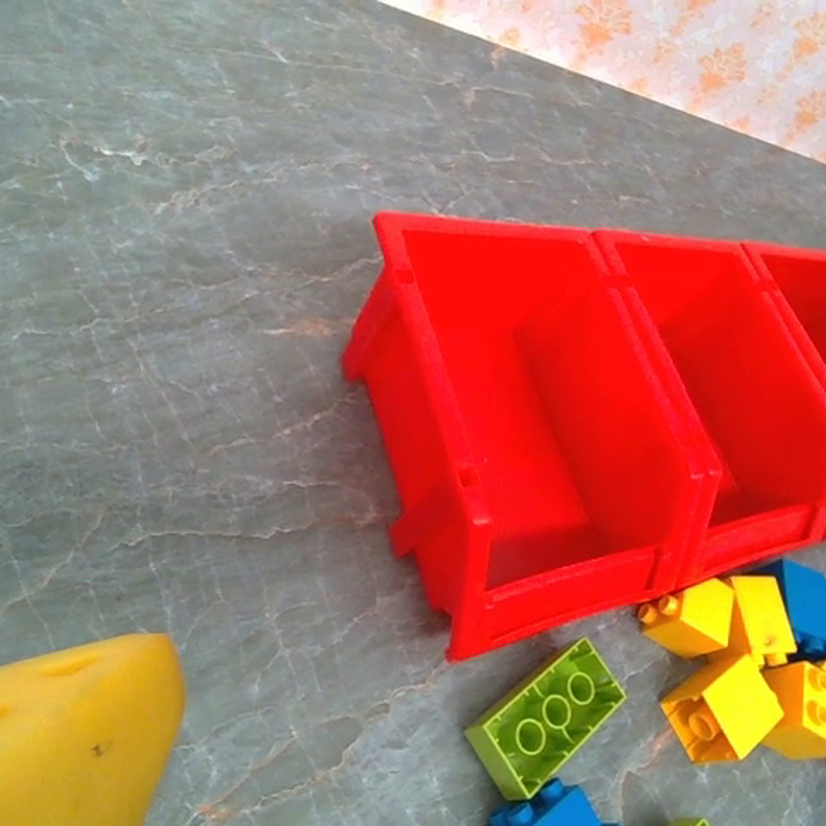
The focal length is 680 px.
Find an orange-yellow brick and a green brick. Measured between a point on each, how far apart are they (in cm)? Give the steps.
Orange-yellow brick: at (723, 709), depth ≈ 30.0 cm
Green brick: at (525, 739), depth ≈ 27.1 cm
Difference in the image plane ≈ 8.9 cm
Depth difference = 30.0 - 27.1 = 2.9 cm
Total distance = sqrt(difference in the image plane^2 + depth difference^2) = sqrt(8.9^2 + 2.9^2) = 9.4 cm
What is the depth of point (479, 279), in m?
0.342
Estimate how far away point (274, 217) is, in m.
0.359
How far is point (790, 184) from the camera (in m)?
0.684
